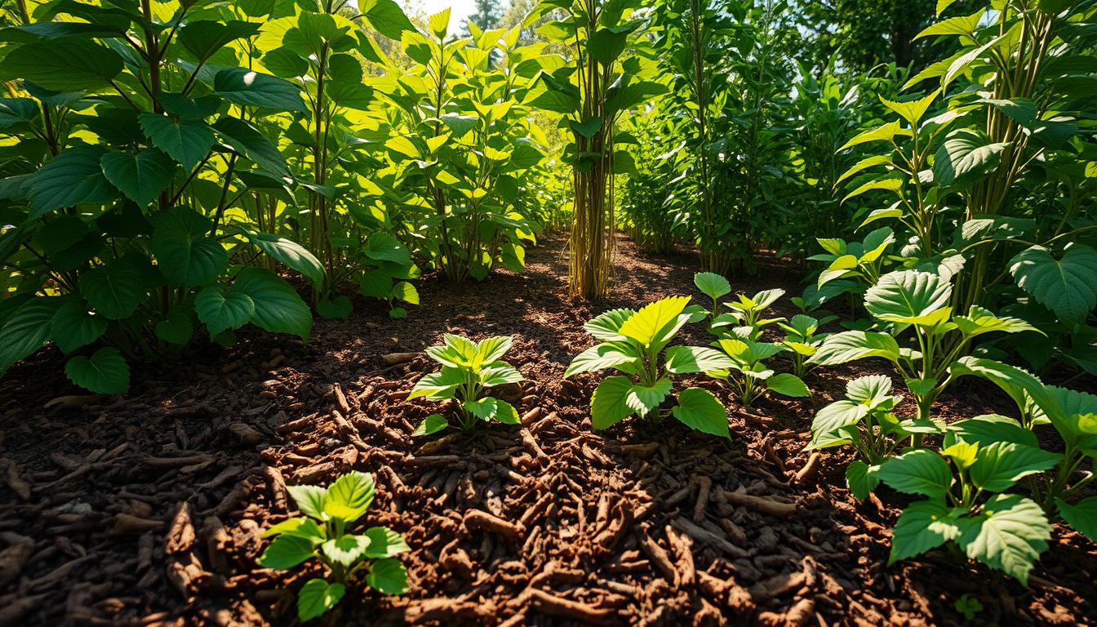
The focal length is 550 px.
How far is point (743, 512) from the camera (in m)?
0.777
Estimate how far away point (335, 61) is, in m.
1.220
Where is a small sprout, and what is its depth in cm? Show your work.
Pixel: (468, 382)
Endpoints: (413, 433), (512, 340)
Apparent size = √((512 − 413)² + (433 − 340)²) = 136 px
True size ≈ 22.7 cm
Depth = focal length × true size / apparent size = 550 × 22.7 / 136 = 91.8 cm
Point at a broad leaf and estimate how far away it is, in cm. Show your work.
Pixel: (1006, 535)
Endpoints: (960, 533), (1050, 537)
Apparent size = √((1050 − 960)² + (537 − 533)²) = 90 px
True size ≈ 9.7 cm
Depth = focal length × true size / apparent size = 550 × 9.7 / 90 = 59.3 cm
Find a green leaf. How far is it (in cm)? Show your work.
Pixel: (258, 90)
Endpoints: (213, 79), (304, 102)
Apparent size = √((304 − 213)² + (102 − 79)²) = 94 px
True size ≈ 15.6 cm
Depth = focal length × true size / apparent size = 550 × 15.6 / 94 = 91.3 cm
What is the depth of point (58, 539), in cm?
65.1
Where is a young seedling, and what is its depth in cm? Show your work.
Pixel: (926, 327)
Endpoints: (807, 360), (1033, 327)
Apparent size = √((1033 − 807)² + (360 − 327)²) = 228 px
True size ≈ 34.1 cm
Depth = focal length × true size / apparent size = 550 × 34.1 / 228 = 82.3 cm
